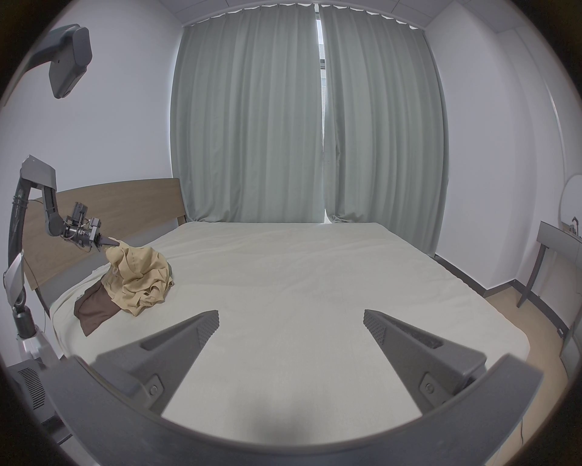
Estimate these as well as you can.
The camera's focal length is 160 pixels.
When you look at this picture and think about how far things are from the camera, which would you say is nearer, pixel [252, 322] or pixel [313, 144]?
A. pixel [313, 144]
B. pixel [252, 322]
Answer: B
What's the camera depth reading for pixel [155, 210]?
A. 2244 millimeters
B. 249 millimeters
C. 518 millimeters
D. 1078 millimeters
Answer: D
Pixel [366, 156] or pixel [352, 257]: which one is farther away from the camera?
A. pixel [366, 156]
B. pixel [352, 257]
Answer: A
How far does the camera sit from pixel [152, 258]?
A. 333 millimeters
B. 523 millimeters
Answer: B
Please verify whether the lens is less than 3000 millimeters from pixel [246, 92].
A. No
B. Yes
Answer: B
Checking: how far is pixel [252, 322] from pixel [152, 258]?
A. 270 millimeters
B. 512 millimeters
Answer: B
